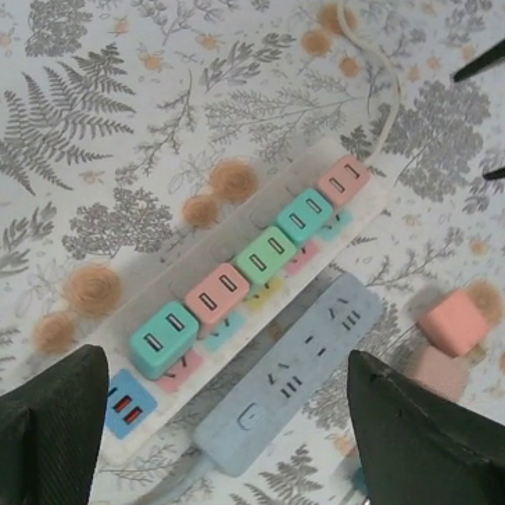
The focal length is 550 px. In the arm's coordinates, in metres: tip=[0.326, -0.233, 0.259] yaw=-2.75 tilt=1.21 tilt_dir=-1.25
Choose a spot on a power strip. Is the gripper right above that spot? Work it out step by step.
Power strip: pixel (150, 401)
Going straight down, the gripper lands at: (165, 428)
Gap right in the image ~ -0.011 m
Gap up in the image ~ 0.016 m
Image right, in the arm's axes = (cos(yaw), sin(yaw)) = (cos(-2.75), sin(-2.75)) = (-0.924, -0.382)
Image up, in the arm's axes = (-sin(yaw), cos(yaw)) = (0.382, -0.924)
Move = gap right * image right + gap up * image up = -0.011 * (-0.924, -0.382) + 0.016 * (0.382, -0.924) = (0.016, -0.011) m
New position = tip + move = (0.326, -0.233) + (0.016, -0.011) = (0.342, -0.244) m
Length of the move = sqrt(0.016**2 + (-0.011)**2) = 0.019 m
Lined up (within 0.02 m)? 0.019 < 0.02, so yes
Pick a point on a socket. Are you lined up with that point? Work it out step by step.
Socket: pixel (261, 404)
Going straight down, the gripper lands at: (165, 428)
Gap right in the image ~ 0.066 m
Gap up in the image ~ 0.017 m
Image right, in the arm's axes = (cos(yaw), sin(yaw)) = (cos(-2.75), sin(-2.75)) = (-0.924, -0.382)
Image up, in the arm's axes = (-sin(yaw), cos(yaw)) = (0.382, -0.924)
Move = gap right * image right + gap up * image up = 0.066 * (-0.924, -0.382) + 0.017 * (0.382, -0.924) = (-0.054, -0.041) m
New position = tip + move = (0.326, -0.233) + (-0.054, -0.041) = (0.272, -0.274) m
Length of the move = sqrt((-0.054)**2 + (-0.041)**2) = 0.068 m
Lined up (within 0.02 m)? 0.068 >= 0.02, so no
